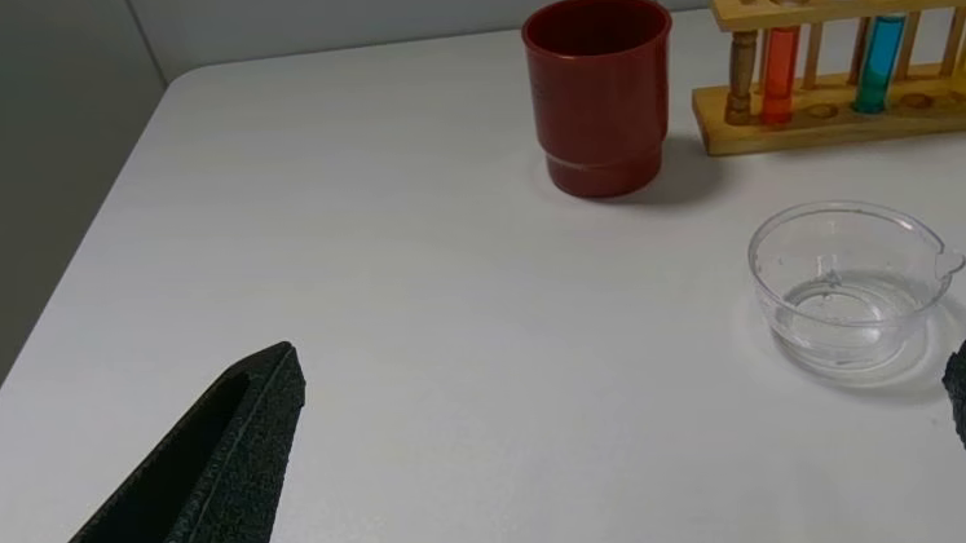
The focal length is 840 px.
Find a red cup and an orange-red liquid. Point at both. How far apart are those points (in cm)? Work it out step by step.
Red cup: pixel (581, 138), depth ≈ 46.3 cm
Orange-red liquid: pixel (783, 39), depth ≈ 46.9 cm
Difference across the image ≈ 12.8 cm
Depth difference = 46.9 − 46.3 = 0.6 cm
Straight-line distance = √(difference across the image² + depth difference²) = √(12.8² + 0.6²) = 12.8 cm
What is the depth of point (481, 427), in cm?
37.5
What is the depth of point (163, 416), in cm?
40.2
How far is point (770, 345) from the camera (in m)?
0.39
